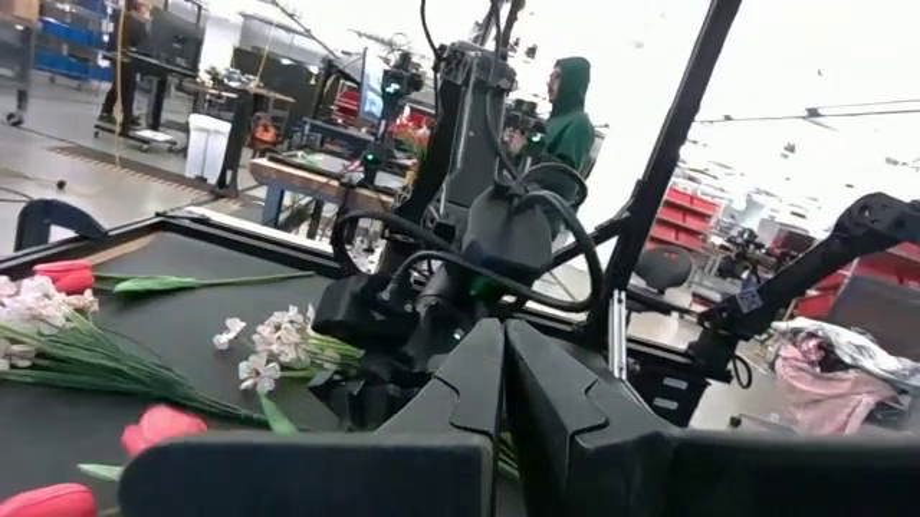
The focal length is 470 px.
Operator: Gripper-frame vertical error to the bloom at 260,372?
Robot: down by 18.8 centimetres
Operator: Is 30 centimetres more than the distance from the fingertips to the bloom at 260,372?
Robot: no
